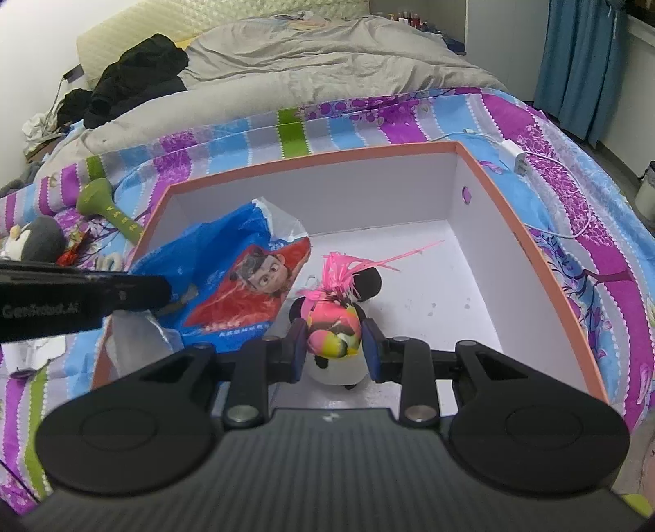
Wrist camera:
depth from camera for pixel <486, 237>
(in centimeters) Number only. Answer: 27.0
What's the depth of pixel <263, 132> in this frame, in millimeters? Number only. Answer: 517
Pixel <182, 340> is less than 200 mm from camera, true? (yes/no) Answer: Yes
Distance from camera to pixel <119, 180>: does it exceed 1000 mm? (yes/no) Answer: No
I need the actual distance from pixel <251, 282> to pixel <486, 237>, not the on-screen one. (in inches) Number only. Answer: 8.7
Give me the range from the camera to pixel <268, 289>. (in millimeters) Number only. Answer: 181
